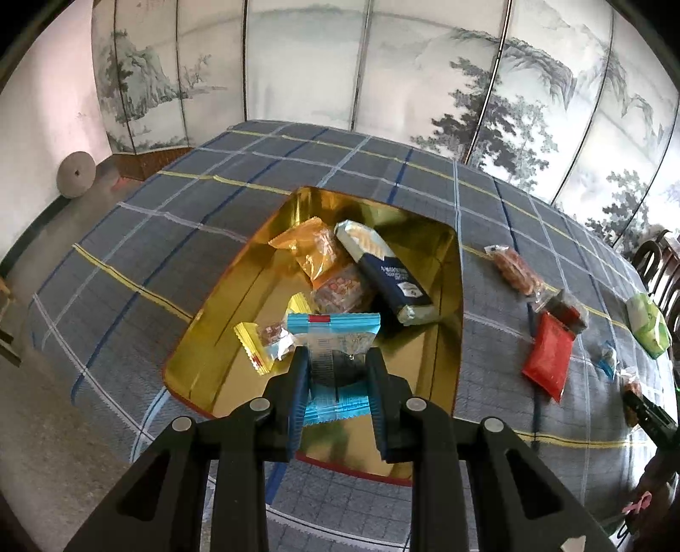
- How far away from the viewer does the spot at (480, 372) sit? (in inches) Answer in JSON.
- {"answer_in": 7.9}
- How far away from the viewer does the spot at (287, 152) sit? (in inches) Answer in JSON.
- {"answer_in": 17.2}
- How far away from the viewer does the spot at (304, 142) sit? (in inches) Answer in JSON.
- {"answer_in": 18.8}
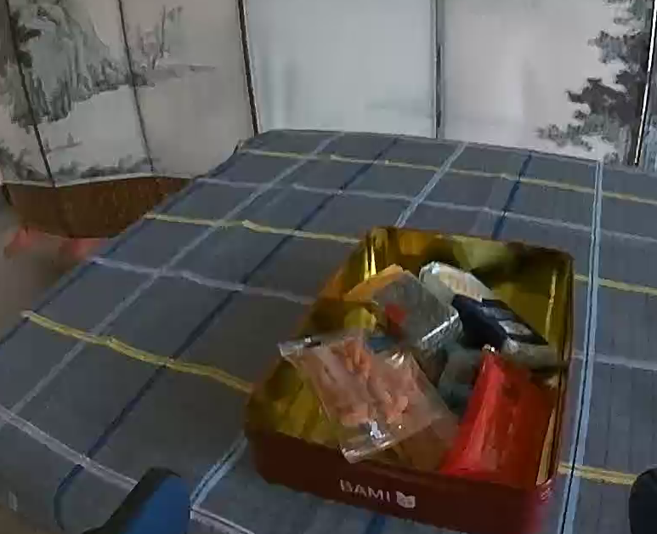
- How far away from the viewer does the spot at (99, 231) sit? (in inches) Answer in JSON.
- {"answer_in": 77.5}
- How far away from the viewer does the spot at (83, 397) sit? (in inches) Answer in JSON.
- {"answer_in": 15.0}
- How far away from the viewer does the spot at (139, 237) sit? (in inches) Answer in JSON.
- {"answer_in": 23.9}
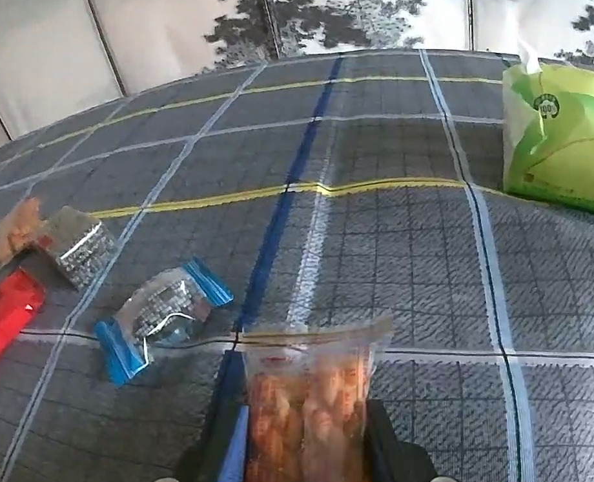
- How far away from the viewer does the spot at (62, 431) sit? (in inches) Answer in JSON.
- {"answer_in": 5.3}
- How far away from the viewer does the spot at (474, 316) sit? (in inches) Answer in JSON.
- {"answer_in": 5.7}
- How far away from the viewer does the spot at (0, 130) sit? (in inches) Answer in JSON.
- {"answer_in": 43.6}
